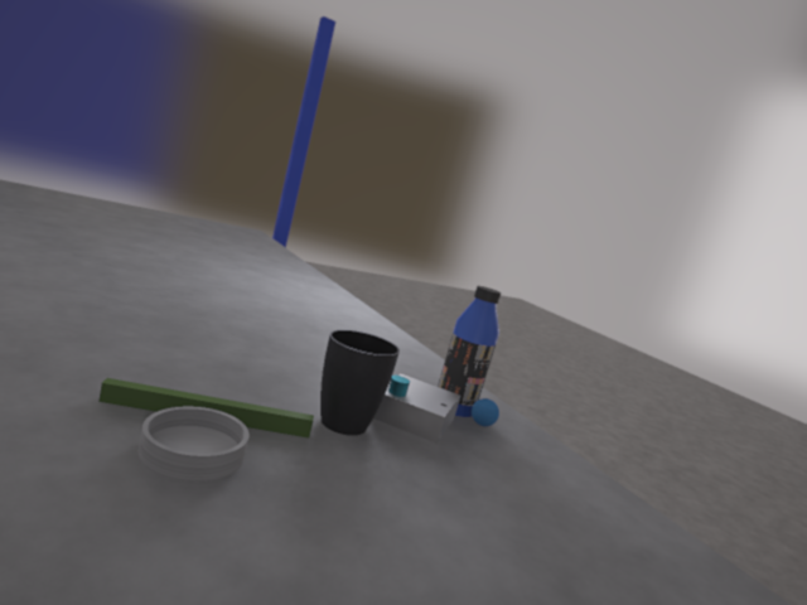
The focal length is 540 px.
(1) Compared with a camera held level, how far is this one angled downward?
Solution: 11°
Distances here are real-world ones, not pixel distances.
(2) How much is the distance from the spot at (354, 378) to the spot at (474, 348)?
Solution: 18cm
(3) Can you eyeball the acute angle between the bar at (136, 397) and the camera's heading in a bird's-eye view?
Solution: 79°
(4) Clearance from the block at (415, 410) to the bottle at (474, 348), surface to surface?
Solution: 1cm
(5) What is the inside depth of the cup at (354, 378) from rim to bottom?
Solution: 8cm
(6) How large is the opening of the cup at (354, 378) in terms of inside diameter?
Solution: 7cm
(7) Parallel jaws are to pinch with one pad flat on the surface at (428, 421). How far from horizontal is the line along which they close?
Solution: 0°
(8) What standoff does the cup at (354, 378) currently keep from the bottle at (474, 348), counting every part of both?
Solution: 12cm
